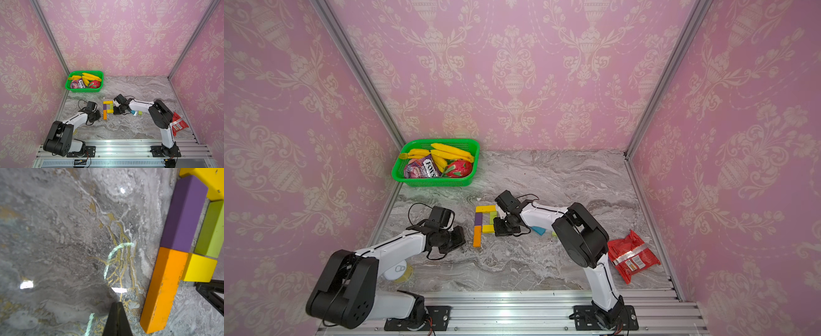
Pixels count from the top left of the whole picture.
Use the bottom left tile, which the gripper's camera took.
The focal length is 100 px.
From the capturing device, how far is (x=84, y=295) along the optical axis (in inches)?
3.32

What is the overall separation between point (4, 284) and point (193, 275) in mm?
167

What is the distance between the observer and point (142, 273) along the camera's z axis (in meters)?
0.102

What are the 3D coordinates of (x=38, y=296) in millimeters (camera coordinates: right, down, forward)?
(-51, 29, 72)

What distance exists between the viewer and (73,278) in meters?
0.078

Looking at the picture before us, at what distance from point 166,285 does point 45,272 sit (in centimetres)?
10.5

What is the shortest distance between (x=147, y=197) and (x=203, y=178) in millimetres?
55

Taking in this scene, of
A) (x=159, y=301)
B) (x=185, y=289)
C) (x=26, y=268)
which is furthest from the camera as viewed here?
(x=185, y=289)

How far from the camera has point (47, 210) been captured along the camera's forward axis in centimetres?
6.3

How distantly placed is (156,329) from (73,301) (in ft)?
0.310

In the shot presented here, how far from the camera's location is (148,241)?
0.096 m

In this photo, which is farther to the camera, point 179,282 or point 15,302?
point 179,282

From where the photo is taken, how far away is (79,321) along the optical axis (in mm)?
88

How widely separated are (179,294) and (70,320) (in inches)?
5.46

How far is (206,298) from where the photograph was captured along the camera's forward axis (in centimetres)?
13.2

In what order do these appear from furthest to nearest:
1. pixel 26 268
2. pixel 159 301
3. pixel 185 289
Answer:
pixel 185 289 → pixel 159 301 → pixel 26 268

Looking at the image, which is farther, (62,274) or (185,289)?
(185,289)

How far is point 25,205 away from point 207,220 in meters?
0.176

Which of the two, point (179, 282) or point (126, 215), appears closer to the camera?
point (126, 215)

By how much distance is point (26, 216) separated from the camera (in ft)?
0.197

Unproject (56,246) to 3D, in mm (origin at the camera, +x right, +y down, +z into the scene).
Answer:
(-37, -4, 69)

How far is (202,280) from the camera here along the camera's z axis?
0.121 m

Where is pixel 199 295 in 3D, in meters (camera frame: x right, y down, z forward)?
(0.144, 0.068, 0.158)
